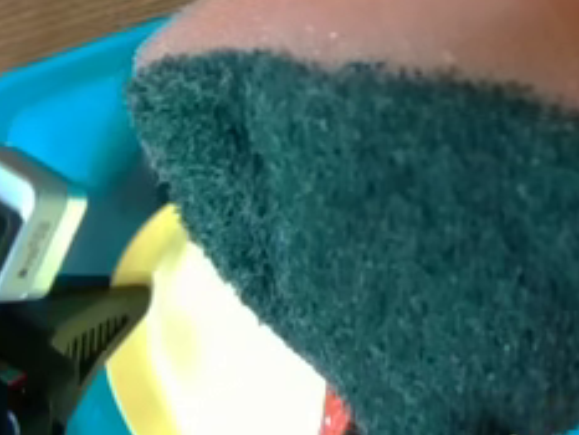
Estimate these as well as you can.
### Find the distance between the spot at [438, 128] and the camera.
2.4 inches.

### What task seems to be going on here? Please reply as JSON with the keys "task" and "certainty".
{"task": "handling a scouring pad or sponge near a yellow-rimmed dish, possibly to pick it up, move it or clean with it", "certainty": "low"}

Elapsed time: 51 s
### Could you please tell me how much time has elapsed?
51 seconds

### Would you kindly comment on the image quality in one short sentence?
The image is rather soft and blurry, with a bright, overexposed patch in the lower middle.

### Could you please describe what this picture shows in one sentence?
A close-up of a dark green, rough-textured scouring pad or sponge with a pinkish area along its top edge, above a yellow-rimmed round dish with a bright white middle and a blue tray-like surface, with part of a gripper at the left.

